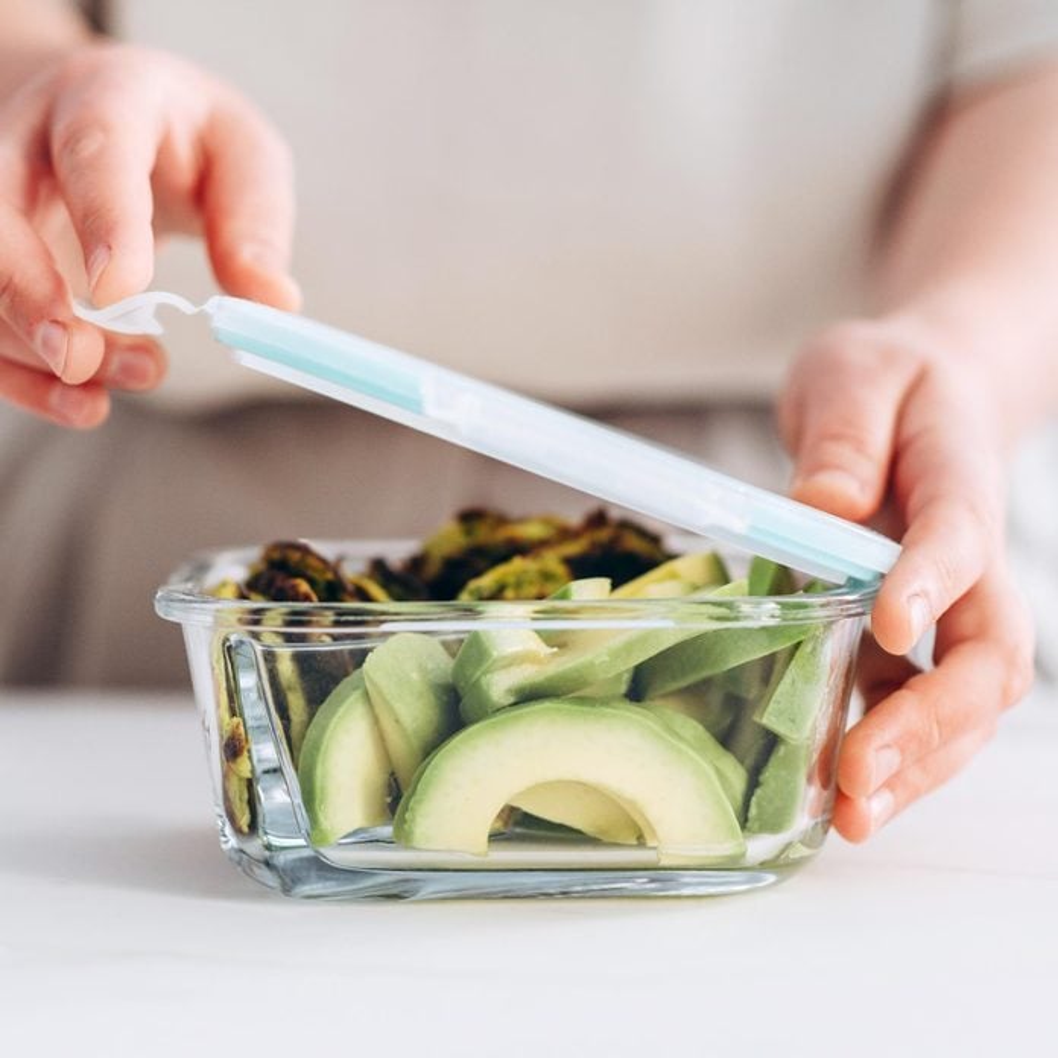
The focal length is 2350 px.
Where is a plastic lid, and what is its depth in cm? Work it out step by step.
Pixel: (529, 433)
Endpoints: (79, 312), (888, 567)
Size in the image = √((888 - 79)² + (567 - 312)²) = 848 px
Real size ≈ 18.0 cm
Depth = focal length × real size / size in the image = 2350 × 18.0 / 848 = 49.9 cm
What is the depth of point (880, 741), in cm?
55.5
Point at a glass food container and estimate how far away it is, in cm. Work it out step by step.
Pixel: (516, 738)
Endpoints: (205, 731), (838, 744)
Size in the image = √((838 - 205)² + (744 - 731)²) = 633 px
Real size ≈ 13.7 cm
Depth = focal length × real size / size in the image = 2350 × 13.7 / 633 = 50.9 cm
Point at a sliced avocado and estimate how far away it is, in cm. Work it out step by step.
Pixel: (570, 759)
Endpoints: (418, 774), (719, 783)
Size in the image = √((719 - 418)² + (783 - 774)²) = 301 px
Real size ≈ 6.5 cm
Depth = focal length × real size / size in the image = 2350 × 6.5 / 301 = 50.7 cm
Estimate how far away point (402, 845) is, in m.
0.511
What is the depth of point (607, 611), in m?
0.502
